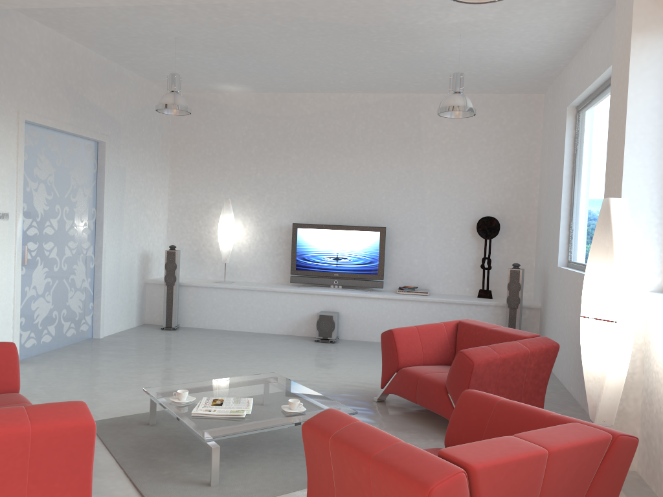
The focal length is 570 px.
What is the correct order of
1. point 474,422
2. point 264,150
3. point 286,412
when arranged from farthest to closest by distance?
point 264,150, point 286,412, point 474,422

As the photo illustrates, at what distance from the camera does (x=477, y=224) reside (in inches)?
314

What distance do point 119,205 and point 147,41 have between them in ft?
7.31

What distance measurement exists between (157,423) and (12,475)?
6.33ft

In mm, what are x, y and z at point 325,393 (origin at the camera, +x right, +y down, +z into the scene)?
(-57, 1336, 5278)

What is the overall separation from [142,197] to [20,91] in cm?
265

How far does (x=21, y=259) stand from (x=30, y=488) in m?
4.12

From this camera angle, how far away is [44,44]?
6.00 meters

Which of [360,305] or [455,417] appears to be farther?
[360,305]

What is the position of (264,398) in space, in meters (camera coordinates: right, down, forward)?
(-0.48, 1.07, 4.09)

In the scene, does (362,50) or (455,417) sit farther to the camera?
(362,50)

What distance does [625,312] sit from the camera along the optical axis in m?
3.38

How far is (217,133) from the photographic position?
877cm

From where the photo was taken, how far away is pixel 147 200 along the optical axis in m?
8.32

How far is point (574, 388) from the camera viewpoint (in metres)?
5.52

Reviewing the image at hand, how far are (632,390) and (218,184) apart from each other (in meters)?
6.51

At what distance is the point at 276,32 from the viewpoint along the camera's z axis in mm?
5888

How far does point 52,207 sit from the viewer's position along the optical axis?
6.38 m

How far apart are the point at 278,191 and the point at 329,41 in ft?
9.78

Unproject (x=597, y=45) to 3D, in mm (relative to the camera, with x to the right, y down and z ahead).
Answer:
(2466, -1883, 5326)

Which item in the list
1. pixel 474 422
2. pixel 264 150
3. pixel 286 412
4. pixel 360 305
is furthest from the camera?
pixel 264 150

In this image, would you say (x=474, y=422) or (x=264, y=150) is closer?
(x=474, y=422)

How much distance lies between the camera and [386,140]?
27.3 ft
